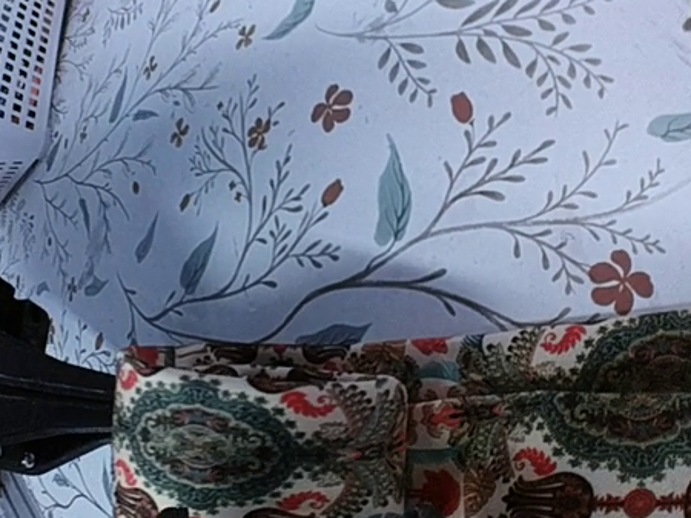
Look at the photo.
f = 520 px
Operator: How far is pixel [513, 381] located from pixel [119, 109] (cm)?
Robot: 26.1
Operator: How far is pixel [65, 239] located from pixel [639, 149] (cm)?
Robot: 31.9
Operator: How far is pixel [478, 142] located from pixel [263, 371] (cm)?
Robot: 8.0
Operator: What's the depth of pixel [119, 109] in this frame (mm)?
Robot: 275
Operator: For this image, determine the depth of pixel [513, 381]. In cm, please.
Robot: 11.0
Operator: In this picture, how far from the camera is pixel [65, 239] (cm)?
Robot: 30.5
